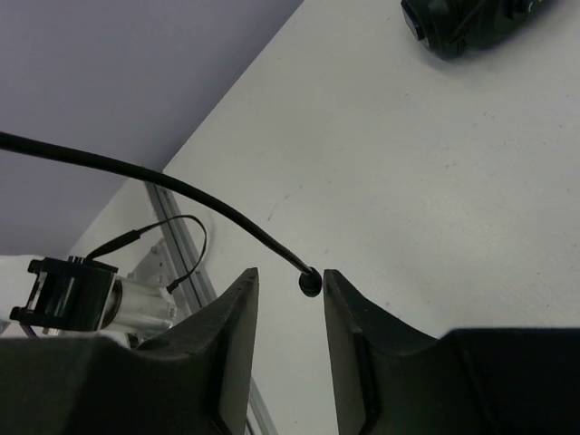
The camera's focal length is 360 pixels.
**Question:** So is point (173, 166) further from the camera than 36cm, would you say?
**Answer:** Yes.

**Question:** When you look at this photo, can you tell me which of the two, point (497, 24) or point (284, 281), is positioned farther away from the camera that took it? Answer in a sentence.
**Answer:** Given point (497, 24) and point (284, 281), the farther one from the lens is point (284, 281).

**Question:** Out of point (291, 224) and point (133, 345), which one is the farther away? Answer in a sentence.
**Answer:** As for point (291, 224) and point (133, 345), the farther away is point (133, 345).

